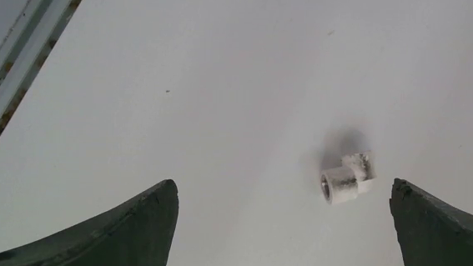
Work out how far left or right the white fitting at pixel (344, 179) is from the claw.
61 mm right, approximately.
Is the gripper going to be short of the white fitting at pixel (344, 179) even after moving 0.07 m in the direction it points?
yep
